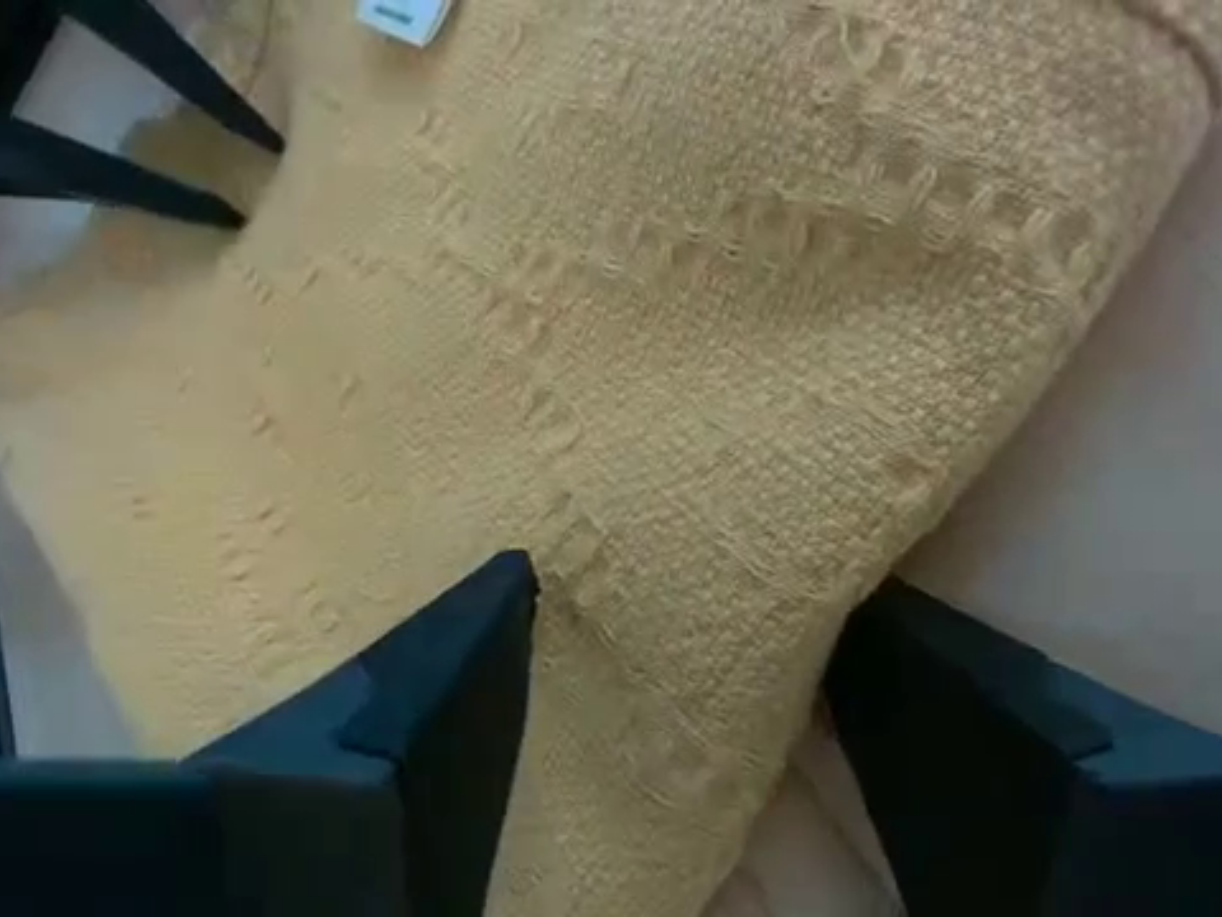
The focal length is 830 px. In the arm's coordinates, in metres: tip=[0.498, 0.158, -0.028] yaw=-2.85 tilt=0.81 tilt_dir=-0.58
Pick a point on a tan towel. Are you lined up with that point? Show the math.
Tan towel: at (637, 314)
Spot straight below the gripper: (702, 601)
Error right in the picture ≈ -0.004 m
Error up in the picture ≈ 0.038 m
Picture right, in the arm's axes = (cos(yaw), sin(yaw)) = (cos(-2.85), sin(-2.85)) = (-0.958, -0.287)
Picture up, in the arm's axes = (-sin(yaw), cos(yaw)) = (0.287, -0.958)
Move = error right × picture right + error up × picture up = -0.004 × (-0.958, -0.287) + 0.038 × (0.287, -0.958) = (0.015, -0.035) m
Target = tip + move = (0.498, 0.158) + (0.015, -0.035) = (0.513, 0.123) m
Distance to move = √(0.015² + (-0.035)²) = 0.038 m
Lined up (within 0.02 m)? 0.038 ≥ 0.02, so no
